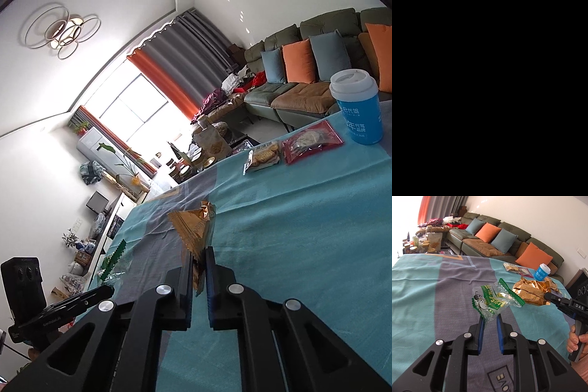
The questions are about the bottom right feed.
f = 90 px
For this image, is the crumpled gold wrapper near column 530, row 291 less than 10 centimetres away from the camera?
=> no
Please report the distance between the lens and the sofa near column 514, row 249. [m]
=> It's about 1.370 metres away.
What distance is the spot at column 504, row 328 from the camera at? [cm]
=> 8.8 centimetres from the camera.
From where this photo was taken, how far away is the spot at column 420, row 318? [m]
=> Somewhere near 0.123 metres.
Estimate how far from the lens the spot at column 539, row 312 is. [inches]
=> 9.6 inches from the camera.
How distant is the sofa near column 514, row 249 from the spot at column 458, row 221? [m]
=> Straight line: 1.922 metres.
